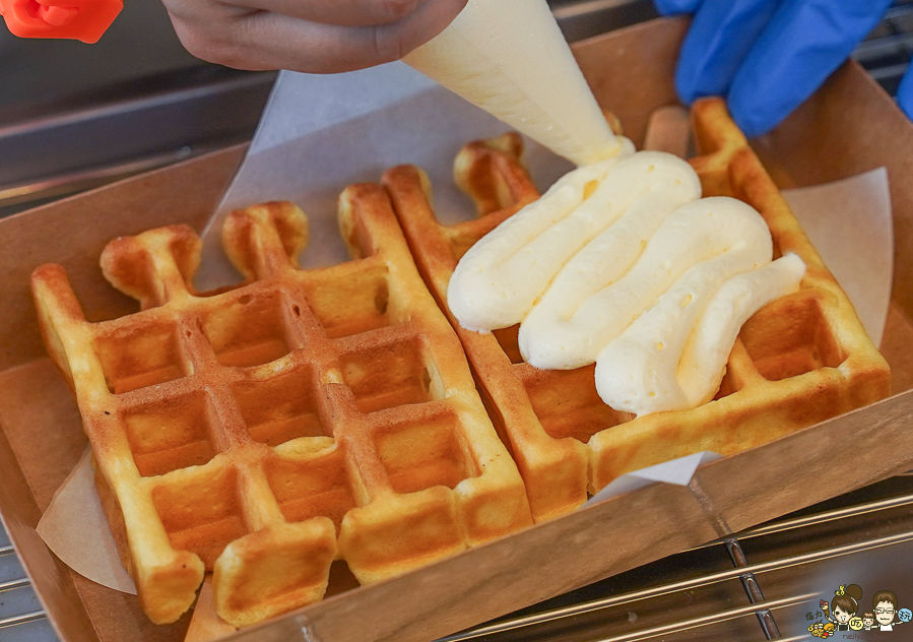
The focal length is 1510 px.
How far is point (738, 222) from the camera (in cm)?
40.0
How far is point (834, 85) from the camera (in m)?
0.456
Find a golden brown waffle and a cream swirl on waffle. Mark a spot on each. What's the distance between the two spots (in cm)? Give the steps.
Golden brown waffle: at (570, 411), depth ≈ 39.4 cm
Cream swirl on waffle: at (628, 278), depth ≈ 38.9 cm
Gap across the image ≈ 3.8 cm
Depth gap = 39.4 - 38.9 = 0.5 cm
Straight-line distance = sqrt(gap across the image^2 + depth gap^2) = sqrt(3.8^2 + 0.5^2) = 3.8 cm
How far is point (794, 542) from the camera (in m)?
0.384
